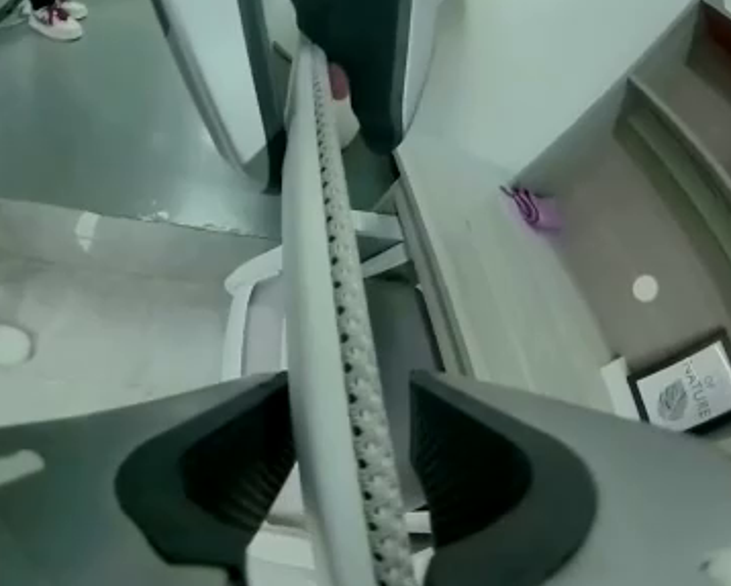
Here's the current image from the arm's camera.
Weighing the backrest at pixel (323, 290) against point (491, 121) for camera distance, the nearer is the backrest at pixel (323, 290).
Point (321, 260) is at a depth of 91 millimetres.
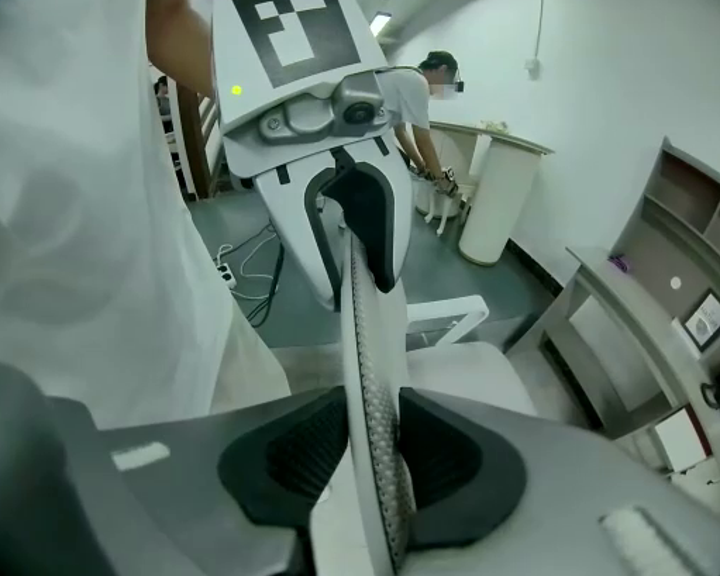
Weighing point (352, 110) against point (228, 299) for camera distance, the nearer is point (352, 110).
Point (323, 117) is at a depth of 101 millimetres.
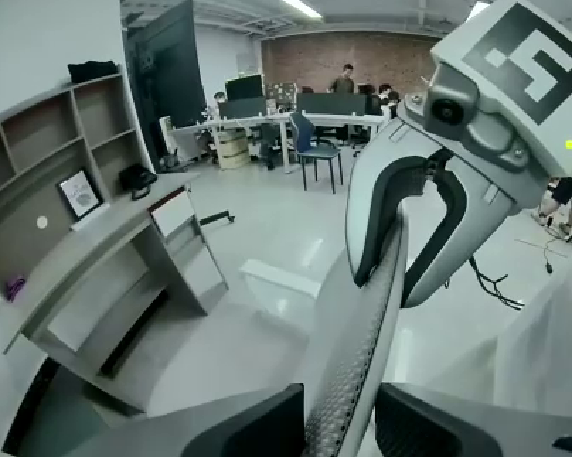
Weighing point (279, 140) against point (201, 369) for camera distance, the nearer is point (201, 369).
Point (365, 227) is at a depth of 129 millimetres.
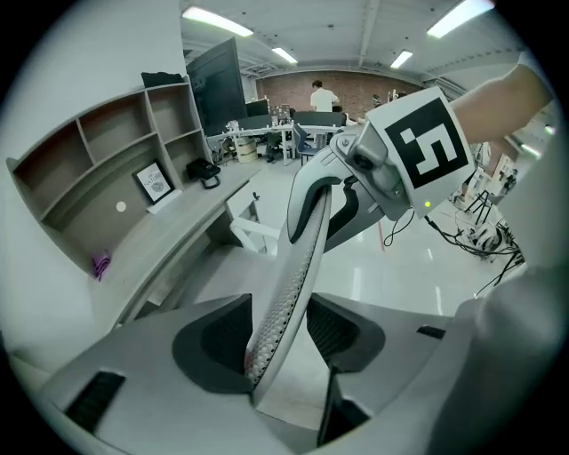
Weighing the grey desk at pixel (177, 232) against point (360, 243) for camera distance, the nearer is the grey desk at pixel (177, 232).
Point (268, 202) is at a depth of 1731 millimetres.
